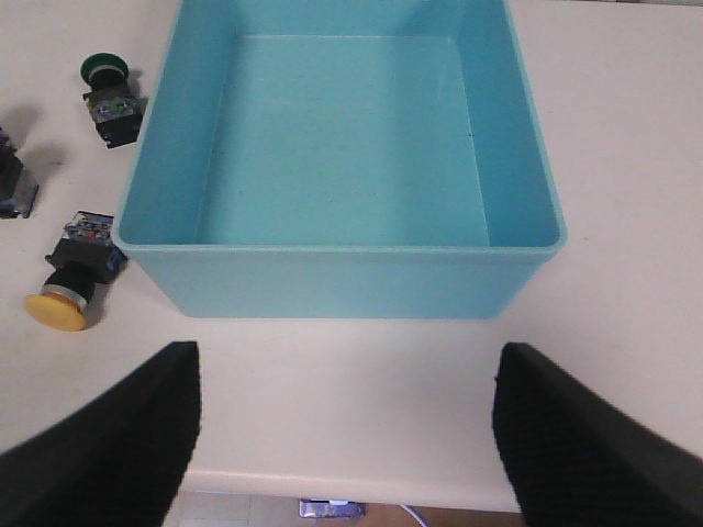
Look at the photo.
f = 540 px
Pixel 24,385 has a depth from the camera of 0.343 m.
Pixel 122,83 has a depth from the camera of 0.453 m.
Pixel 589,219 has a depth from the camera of 0.417 m.
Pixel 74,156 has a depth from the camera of 0.448 m.
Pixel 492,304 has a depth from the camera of 0.339 m.
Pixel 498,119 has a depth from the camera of 0.388 m.
